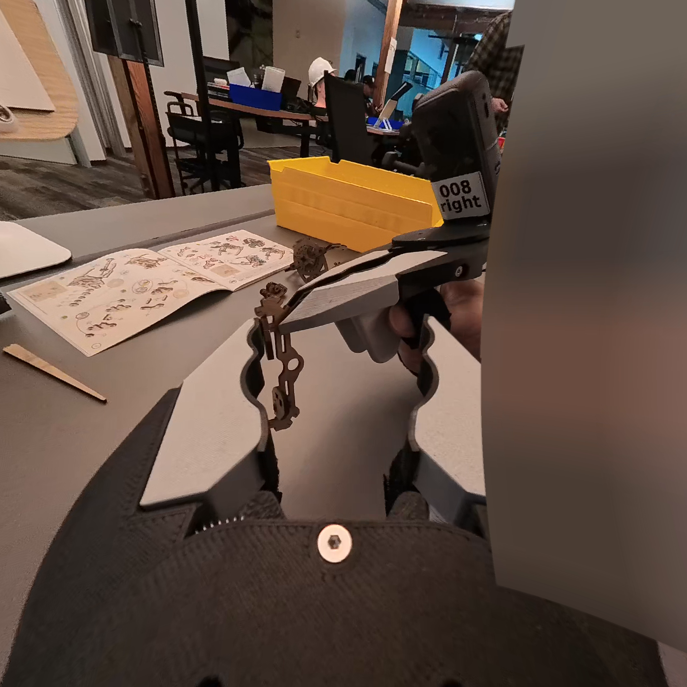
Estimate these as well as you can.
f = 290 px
What depth does the camera see the spot at pixel x=358, y=299 at?
Options: 30 cm | 7 cm | 15 cm
-> 15 cm
What depth does the camera see the yellow bin at pixel x=349, y=204 at?
Options: 45 cm | 67 cm
-> 45 cm
What depth does the camera see the grey table at pixel x=111, y=427 at?
Options: 4 cm | 11 cm | 7 cm | 19 cm
-> 19 cm
What depth does the camera see the small wooden gear assembly at pixel x=310, y=260 at?
Options: 35 cm | 55 cm
-> 35 cm
What depth does the camera see the open instruction booklet at pixel x=149, y=286 at?
Options: 147 cm | 31 cm | 67 cm
-> 31 cm
What depth does the camera see the wooden stick at pixel x=52, y=371 at?
Options: 31 cm | 46 cm | 68 cm | 21 cm
-> 21 cm
camera to the spot at pixel x=175, y=450 distance pls
Options: 13 cm | 4 cm | 7 cm
-> 7 cm
Which of the spot at pixel x=176, y=423 and the spot at pixel x=305, y=260 is at the greater distance from the camera?
Options: the spot at pixel x=176, y=423 | the spot at pixel x=305, y=260
-> the spot at pixel x=305, y=260
